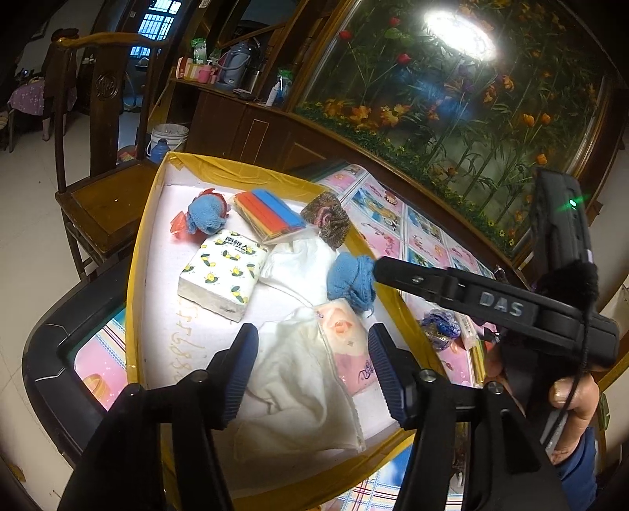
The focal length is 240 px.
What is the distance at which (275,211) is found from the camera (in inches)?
10.09

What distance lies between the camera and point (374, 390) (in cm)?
18.9

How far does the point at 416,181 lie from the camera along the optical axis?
4.206ft

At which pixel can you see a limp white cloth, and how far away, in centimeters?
(299, 377), 14.2 centimeters

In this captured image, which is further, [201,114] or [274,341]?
[201,114]

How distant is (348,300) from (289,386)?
10.6cm

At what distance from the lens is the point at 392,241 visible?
44.4cm

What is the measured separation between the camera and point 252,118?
1254mm

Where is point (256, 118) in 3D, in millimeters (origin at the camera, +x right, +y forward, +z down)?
(-349, 1263, -901)

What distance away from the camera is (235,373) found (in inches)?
3.29

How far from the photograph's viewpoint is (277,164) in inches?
58.26

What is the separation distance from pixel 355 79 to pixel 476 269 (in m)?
1.251

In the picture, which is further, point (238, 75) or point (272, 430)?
point (238, 75)

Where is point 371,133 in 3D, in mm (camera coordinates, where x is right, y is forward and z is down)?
(345, 1268, -782)

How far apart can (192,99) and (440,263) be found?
7.001 feet

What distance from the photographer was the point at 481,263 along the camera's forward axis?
0.702m

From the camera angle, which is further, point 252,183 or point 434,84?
point 434,84

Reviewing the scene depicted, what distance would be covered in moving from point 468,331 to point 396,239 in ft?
0.765
